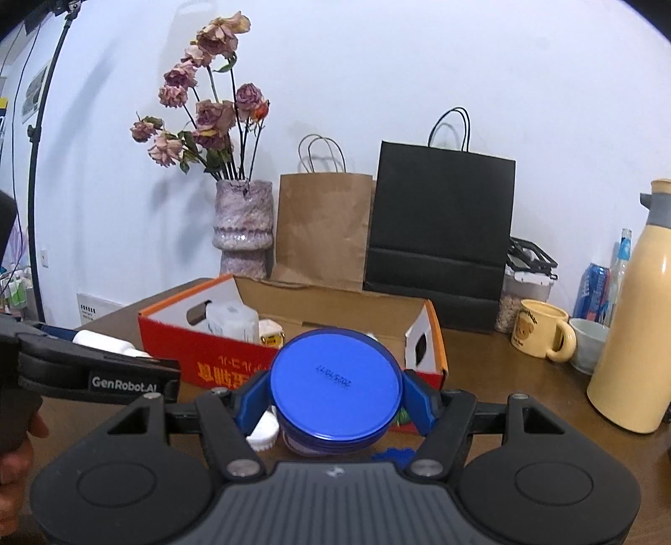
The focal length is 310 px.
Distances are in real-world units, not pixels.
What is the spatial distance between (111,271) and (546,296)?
1.292m

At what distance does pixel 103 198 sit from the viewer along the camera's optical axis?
835 millimetres

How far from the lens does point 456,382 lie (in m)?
0.373

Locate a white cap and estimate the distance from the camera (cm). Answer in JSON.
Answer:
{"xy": [264, 434], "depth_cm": 23.9}

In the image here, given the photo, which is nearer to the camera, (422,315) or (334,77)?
(422,315)

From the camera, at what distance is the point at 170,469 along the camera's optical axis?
0.050m

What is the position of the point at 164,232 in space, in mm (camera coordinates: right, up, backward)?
(-512, 208, -804)

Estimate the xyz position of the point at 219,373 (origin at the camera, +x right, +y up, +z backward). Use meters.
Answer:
(-0.120, -0.072, -0.299)

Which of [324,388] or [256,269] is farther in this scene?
[256,269]

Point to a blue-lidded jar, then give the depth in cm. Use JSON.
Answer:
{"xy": [334, 384], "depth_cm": 13.5}

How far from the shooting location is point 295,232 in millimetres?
650

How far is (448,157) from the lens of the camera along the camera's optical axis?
491 millimetres

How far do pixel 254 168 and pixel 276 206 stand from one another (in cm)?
11.4

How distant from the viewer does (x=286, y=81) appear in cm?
60.6

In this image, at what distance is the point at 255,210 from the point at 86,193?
0.864 m

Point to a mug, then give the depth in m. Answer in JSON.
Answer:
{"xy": [541, 336], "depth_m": 0.440}

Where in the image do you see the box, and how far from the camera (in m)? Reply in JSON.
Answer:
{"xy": [218, 363], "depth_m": 0.294}

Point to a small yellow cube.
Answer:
(271,338)

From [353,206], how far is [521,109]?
1.492ft

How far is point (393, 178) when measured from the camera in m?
0.526

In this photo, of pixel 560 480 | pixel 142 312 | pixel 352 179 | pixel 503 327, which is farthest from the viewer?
pixel 352 179

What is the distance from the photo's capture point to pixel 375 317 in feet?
1.599
